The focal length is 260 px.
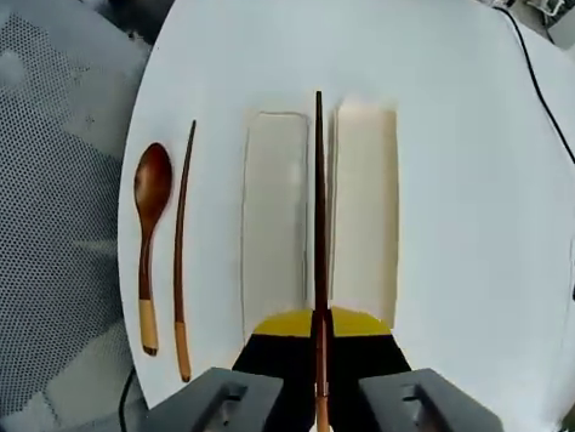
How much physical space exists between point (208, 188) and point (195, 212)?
0.02m

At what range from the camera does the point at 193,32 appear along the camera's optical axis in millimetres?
228

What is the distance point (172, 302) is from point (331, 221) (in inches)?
6.03

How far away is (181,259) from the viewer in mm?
202

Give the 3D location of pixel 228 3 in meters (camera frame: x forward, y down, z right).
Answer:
(0.233, -0.261, -0.084)

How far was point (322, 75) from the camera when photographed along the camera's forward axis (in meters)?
0.22

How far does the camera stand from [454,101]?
0.22 metres

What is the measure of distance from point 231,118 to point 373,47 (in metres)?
0.17

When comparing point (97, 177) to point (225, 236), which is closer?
point (225, 236)

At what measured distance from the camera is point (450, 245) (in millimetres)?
203

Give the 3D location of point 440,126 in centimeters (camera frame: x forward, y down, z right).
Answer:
(21.5, -8.9, 15.4)

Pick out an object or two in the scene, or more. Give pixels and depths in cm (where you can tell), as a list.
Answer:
- table (461, 130): 21.5 cm
- chopstick (319, 227)
- spoon (147, 239): 19.8 cm
- case (277, 221): 20.6 cm

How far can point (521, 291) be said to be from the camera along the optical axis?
19.6cm

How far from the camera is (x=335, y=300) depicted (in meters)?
0.20

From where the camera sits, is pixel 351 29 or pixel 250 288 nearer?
pixel 250 288

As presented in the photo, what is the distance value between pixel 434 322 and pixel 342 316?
0.514 ft

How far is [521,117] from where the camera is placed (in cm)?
21.9
